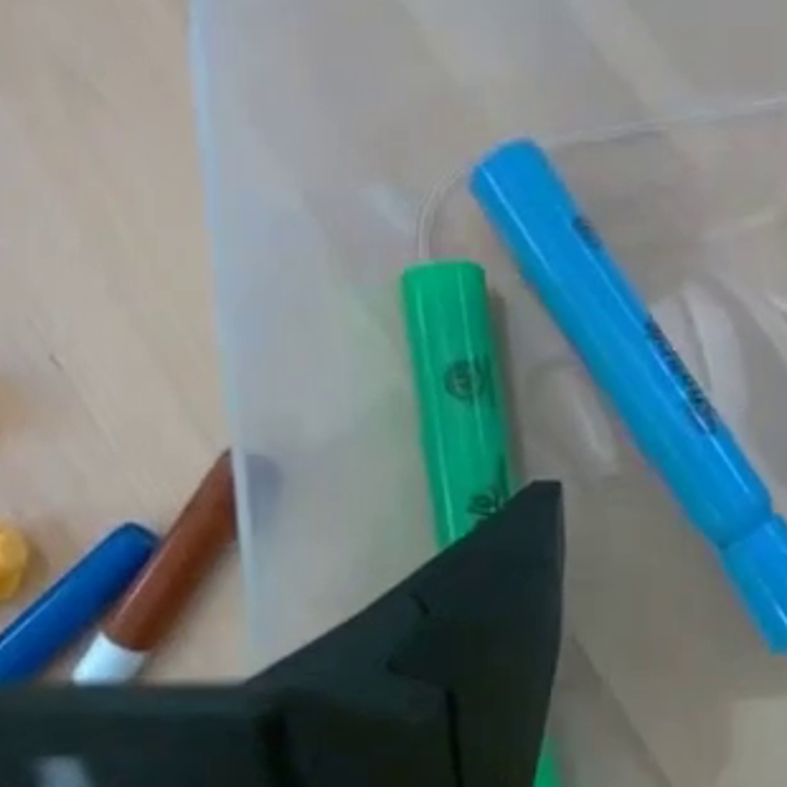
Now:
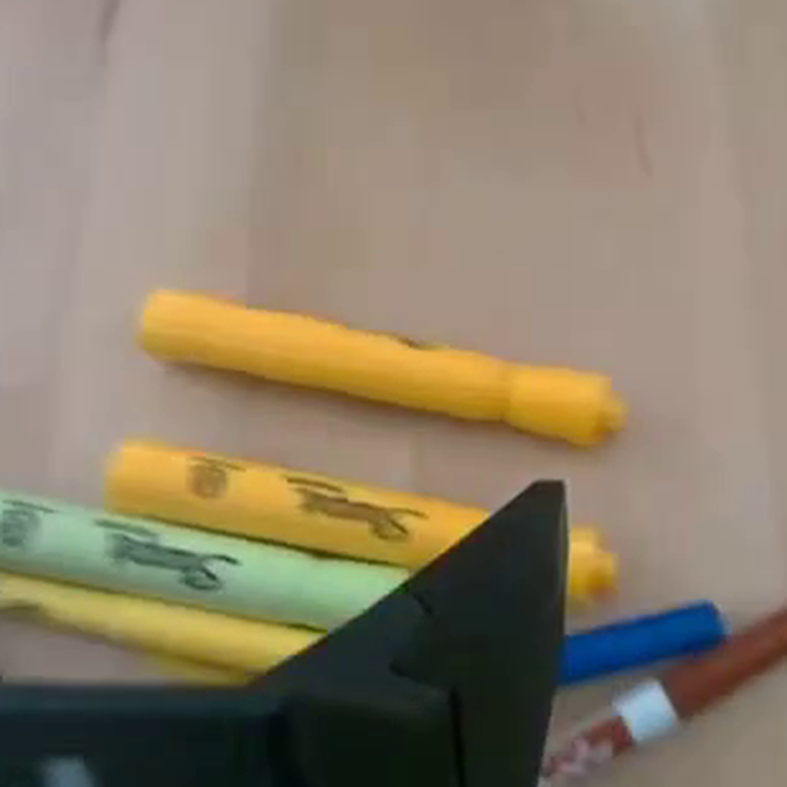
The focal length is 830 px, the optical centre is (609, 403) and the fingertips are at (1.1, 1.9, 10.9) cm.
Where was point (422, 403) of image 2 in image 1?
out of view
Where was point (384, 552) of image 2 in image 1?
out of view
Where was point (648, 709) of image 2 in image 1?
[97, 663]
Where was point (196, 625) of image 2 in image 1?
out of view
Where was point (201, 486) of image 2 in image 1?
out of view
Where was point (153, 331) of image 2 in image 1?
out of view
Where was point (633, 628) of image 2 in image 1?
[63, 584]
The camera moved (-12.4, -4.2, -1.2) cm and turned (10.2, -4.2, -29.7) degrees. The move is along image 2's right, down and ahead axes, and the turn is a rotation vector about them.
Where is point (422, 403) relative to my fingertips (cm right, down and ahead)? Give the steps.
Same point in image 1: out of view, so can't triangulate
Estimated depth ~ 20.6 cm
Right of the camera = (x - centre x) * depth / focal length = (422 - 609) * 20.6 / 830 = -4.6 cm
Down from the camera = (y - centre y) * depth / focal length = (403 - 403) * 20.6 / 830 = 0.0 cm
From the fingertips = (right, down, depth) - fingertips = (-4.6, 0.0, 20.6) - (1.1, 1.9, 10.9) = (-5.7, -1.9, 9.7) cm
Between the fingers? no
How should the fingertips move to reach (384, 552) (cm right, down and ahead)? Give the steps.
Same point in image 1: out of view, so can't triangulate
Estimated depth ~ 19.0 cm
Right of the camera = (x - centre x) * depth / focal length = (384 - 609) * 19.0 / 830 = -5.2 cm
Down from the camera = (y - centre y) * depth / focal length = (552 - 403) * 19.0 / 830 = 3.4 cm
From the fingertips = (right, down, depth) - fingertips = (-5.2, 3.4, 19.0) - (1.1, 1.9, 10.9) = (-6.3, 1.5, 8.1) cm
Between the fingers? no
